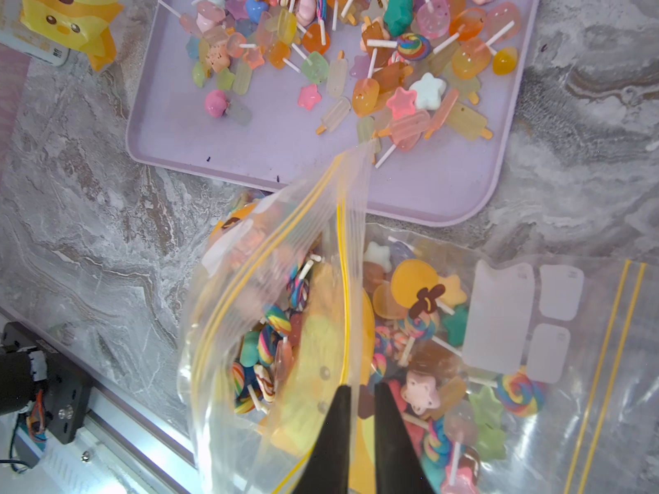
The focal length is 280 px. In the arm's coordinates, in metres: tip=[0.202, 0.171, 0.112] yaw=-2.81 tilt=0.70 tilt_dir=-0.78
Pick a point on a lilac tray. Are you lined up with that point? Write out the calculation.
Lilac tray: at (434, 184)
Where the gripper would land, going straight down: (408, 349)
Offset right in the picture ≈ 0.018 m
Offset up in the picture ≈ 0.103 m
Picture right, in the arm's axes = (cos(yaw), sin(yaw)) = (cos(-2.81), sin(-2.81)) = (-0.946, -0.326)
Picture up, in the arm's axes = (-sin(yaw), cos(yaw)) = (0.326, -0.946)
Move = offset right · picture right + offset up · picture up = 0.018 · (-0.946, -0.326) + 0.103 · (0.326, -0.946) = (0.017, -0.103) m
Goal = tip + move = (0.202, 0.171) + (0.017, -0.103) = (0.219, 0.068) m
Length of the move = √(0.017² + (-0.103)²) = 0.104 m
Lined up (within 0.02 m)? 0.104 ≥ 0.02, so no
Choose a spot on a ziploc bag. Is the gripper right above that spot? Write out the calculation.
Ziploc bag: at (524, 354)
Where the gripper would land, going straight down: (408, 349)
Offset right in the picture ≈ 0.061 m
Offset up in the picture ≈ 0.006 m
Picture right, in the arm's axes = (cos(yaw), sin(yaw)) = (cos(-2.81), sin(-2.81)) = (-0.946, -0.326)
Picture up, in the arm's axes = (-sin(yaw), cos(yaw)) = (0.326, -0.946)
Move = offset right · picture right + offset up · picture up = 0.061 · (-0.946, -0.326) + 0.006 · (0.326, -0.946) = (-0.056, -0.026) m
Goal = tip + move = (0.202, 0.171) + (-0.056, -0.026) = (0.146, 0.145) m
Length of the move = √((-0.056)² + (-0.026)²) = 0.062 m
Lined up (within 0.02 m)? 0.062 ≥ 0.02, so no
